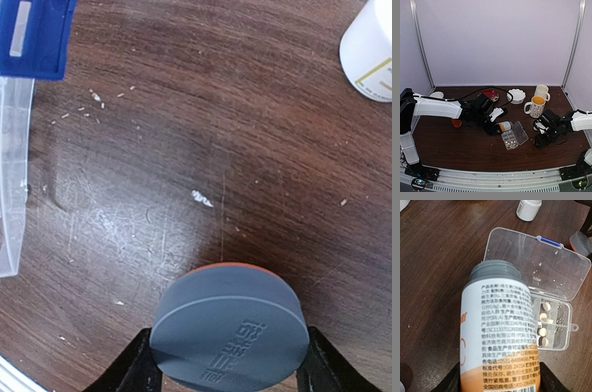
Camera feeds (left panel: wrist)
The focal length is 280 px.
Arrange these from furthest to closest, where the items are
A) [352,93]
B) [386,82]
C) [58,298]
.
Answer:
[58,298]
[352,93]
[386,82]

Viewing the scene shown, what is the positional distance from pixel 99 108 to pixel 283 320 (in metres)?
0.10

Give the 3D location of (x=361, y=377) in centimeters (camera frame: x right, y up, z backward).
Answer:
(4.2, -4.9, -5.3)

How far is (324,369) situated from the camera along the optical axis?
63 mm

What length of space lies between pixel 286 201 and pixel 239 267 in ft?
0.11

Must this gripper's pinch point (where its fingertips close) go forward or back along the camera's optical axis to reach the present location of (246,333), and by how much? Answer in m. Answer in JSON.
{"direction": "back", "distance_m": 0.020}

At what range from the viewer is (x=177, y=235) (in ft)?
0.36

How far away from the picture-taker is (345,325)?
101mm

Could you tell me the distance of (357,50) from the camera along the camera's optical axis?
0.07 m

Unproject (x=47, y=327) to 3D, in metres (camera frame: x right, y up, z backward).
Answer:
(-0.089, -0.077, -0.136)

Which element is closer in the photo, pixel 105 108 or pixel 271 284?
pixel 271 284

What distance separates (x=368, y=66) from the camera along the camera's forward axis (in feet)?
0.22

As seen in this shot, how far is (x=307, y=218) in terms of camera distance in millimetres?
98

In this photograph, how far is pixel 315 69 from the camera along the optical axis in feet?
0.29

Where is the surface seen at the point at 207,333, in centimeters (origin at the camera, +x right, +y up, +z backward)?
(0.3, -3.9, -7.3)

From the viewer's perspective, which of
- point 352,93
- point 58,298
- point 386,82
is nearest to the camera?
point 386,82

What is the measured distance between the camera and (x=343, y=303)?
10.0 centimetres

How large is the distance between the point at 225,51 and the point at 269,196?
58 mm

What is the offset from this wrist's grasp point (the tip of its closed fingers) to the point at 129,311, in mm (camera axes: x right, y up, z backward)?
(-43, 0, -29)

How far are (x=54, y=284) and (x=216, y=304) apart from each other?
0.334 feet

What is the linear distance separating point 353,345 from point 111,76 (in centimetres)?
16.2

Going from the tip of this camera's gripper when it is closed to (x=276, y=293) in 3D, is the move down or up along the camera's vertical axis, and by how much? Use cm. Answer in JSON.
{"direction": "up", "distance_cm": 2.6}

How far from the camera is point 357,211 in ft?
0.31

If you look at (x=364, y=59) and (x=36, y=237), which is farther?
(x=36, y=237)

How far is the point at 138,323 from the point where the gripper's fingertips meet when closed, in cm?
4.9

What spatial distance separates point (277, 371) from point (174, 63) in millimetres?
119

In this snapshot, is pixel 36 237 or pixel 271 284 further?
pixel 36 237
